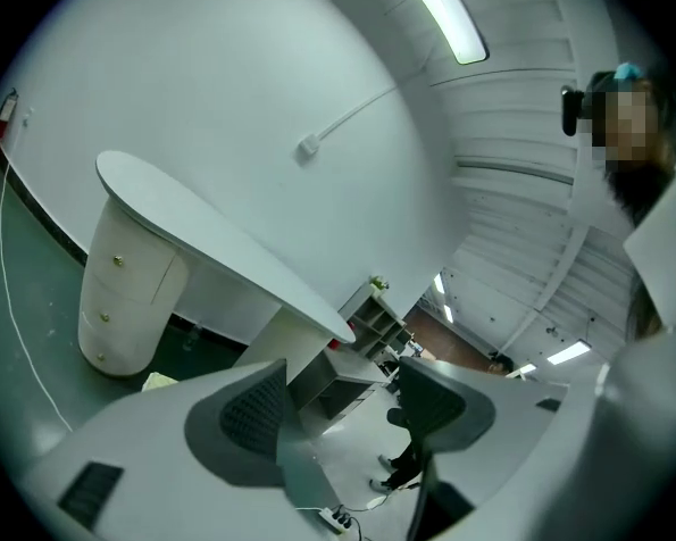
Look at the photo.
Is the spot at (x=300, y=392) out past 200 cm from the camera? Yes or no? No
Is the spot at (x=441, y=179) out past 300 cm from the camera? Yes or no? No
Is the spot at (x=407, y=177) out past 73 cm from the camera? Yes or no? Yes
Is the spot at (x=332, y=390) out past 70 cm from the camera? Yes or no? Yes
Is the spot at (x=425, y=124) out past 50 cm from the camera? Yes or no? Yes
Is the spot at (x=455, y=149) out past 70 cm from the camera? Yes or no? Yes
